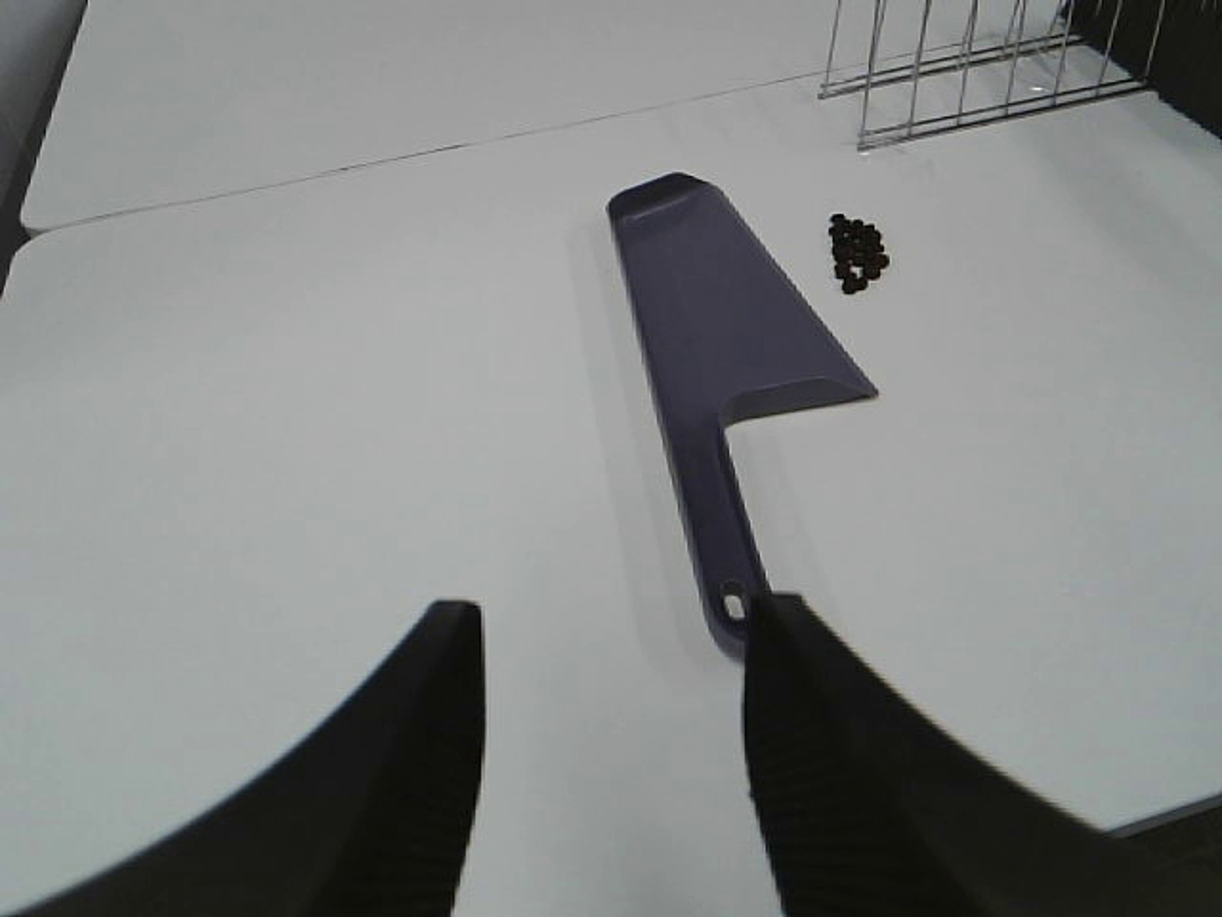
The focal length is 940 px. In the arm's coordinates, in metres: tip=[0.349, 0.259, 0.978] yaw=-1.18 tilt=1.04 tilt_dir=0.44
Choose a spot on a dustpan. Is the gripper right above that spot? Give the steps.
Dustpan: at (726, 344)
Going straight down, the gripper lands: below the picture
Offset right in the picture ≈ 0.054 m
Offset up in the picture ≈ 0.309 m
Picture right, in the arm's axes = (cos(yaw), sin(yaw)) = (cos(-1.18), sin(-1.18)) = (0.381, -0.925)
Picture up, in the arm's axes = (-sin(yaw), cos(yaw)) = (0.925, 0.381)
Move = offset right × picture right + offset up × picture up = 0.054 × (0.381, -0.925) + 0.309 × (0.925, 0.381) = (0.306, 0.068) m
Target = tip + move = (0.349, 0.259) + (0.306, 0.068) = (0.655, 0.327) m
Distance to move = √(0.306² + 0.068²) = 0.313 m
Lined up (within 0.02 m)? 0.313 ≥ 0.02, so no
